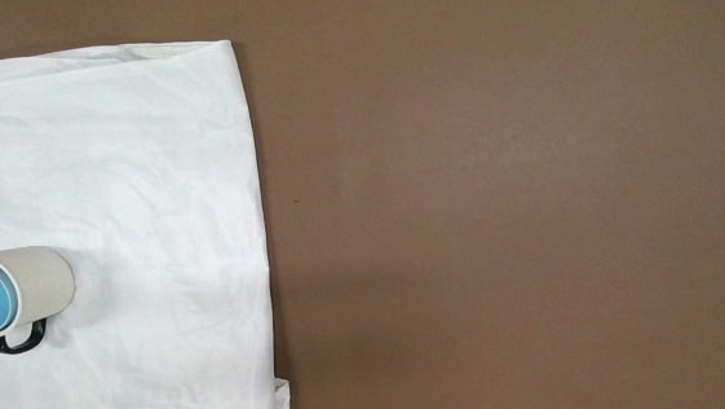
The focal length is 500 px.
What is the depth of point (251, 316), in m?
0.62
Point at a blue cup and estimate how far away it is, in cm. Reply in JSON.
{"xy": [7, 287], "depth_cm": 52.9}
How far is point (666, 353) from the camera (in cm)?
62.2
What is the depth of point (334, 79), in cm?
58.6
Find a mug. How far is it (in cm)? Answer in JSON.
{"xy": [35, 277], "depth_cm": 56.6}
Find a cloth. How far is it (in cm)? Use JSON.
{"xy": [131, 175], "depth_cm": 60.2}
